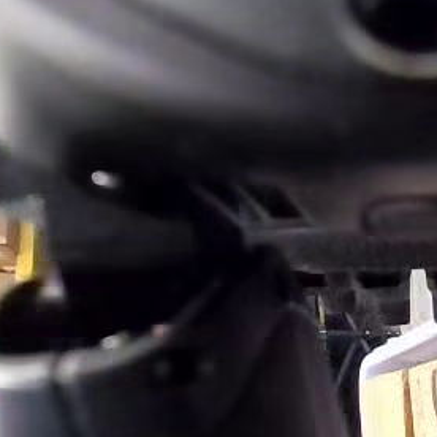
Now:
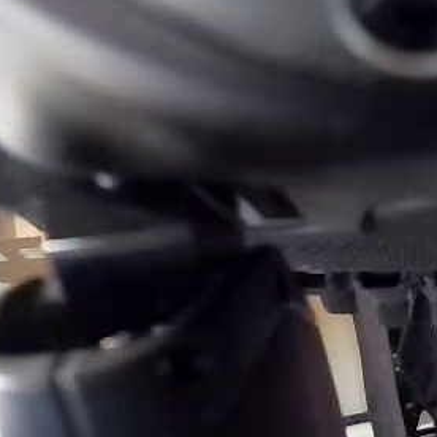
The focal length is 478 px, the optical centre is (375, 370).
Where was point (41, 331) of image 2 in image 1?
on the gripper
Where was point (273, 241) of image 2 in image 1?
on the gripper
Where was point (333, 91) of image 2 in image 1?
on the gripper
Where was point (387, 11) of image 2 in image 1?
on the gripper
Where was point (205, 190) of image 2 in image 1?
on the gripper
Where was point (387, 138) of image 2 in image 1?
on the gripper
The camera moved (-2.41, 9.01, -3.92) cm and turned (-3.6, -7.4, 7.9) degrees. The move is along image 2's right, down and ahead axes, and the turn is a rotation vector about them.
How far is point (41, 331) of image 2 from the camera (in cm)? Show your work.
Same point in image 1: it moves with the camera, so can't triangulate
Depth ~ 4.9 cm
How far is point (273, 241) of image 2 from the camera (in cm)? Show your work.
Same point in image 1: it moves with the camera, so can't triangulate
Depth ~ 6.7 cm
